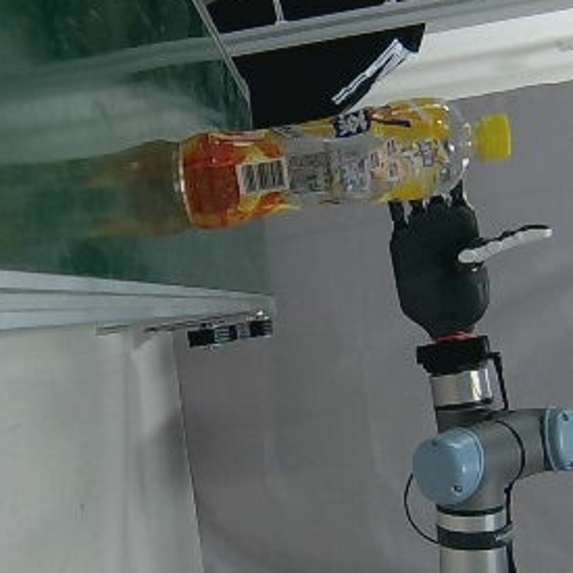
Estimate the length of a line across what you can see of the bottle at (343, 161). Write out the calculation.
Physical span ≈ 5.9 cm
Endpoints: (337, 118), (350, 200)
Span in pixels = √((350 − 337)² + (200 − 118)²) = 83 px
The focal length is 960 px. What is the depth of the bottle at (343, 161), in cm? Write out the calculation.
Distance from the camera = focal length × physical span / span in pixels = 960 × 5.9 / 83 = 68.2 cm
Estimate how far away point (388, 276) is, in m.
1.515
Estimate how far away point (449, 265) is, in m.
1.150
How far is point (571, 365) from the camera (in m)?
1.494
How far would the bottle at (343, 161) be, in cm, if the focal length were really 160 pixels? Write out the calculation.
Distance from the camera = focal length × physical span / span in pixels = 160 × 5.9 / 83 = 11.4 cm
